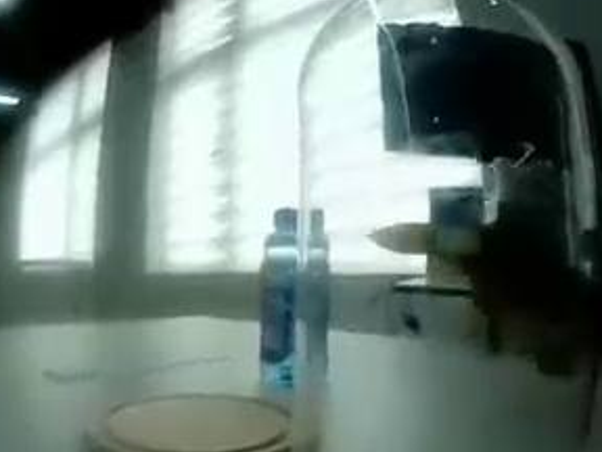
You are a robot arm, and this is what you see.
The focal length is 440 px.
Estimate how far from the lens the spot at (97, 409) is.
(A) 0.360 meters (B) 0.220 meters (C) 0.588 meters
(A)
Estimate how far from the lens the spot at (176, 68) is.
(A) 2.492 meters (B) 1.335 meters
(A)
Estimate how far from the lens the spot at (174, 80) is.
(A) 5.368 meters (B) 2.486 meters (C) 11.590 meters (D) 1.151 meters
(B)
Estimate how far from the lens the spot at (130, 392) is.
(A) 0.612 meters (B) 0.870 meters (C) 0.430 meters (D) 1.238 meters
(C)
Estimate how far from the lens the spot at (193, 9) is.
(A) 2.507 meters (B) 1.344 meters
(A)
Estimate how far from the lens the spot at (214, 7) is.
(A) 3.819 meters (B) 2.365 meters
(B)
